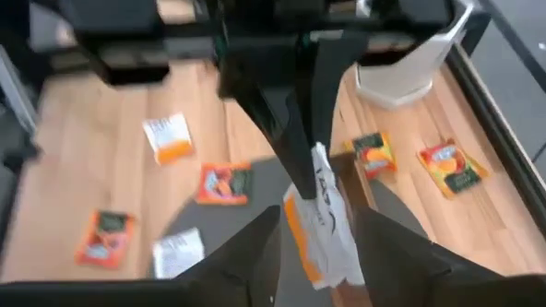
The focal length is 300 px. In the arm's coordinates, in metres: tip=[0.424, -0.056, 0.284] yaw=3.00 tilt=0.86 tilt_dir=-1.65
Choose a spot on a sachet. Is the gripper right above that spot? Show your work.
Sachet: at (322, 226)
Spot straight below the gripper: (321, 246)
Offset right in the picture ≈ 0.001 m
Offset up in the picture ≈ 0.009 m
Picture right, in the arm's axes = (cos(yaw), sin(yaw)) = (cos(3.00), sin(3.00)) = (-0.990, 0.141)
Picture up, in the arm's axes = (-sin(yaw), cos(yaw)) = (-0.141, -0.990)
Move = offset right × picture right + offset up × picture up = 0.001 × (-0.990, 0.141) + 0.009 × (-0.141, -0.990) = (-0.002, -0.009) m
New position = tip + move = (0.424, -0.056) + (-0.002, -0.009) = (0.422, -0.065) m
Length of the move = √((-0.002)² + (-0.009)²) = 0.009 m
Lined up (within 0.02 m)? 0.009 < 0.02, so yes
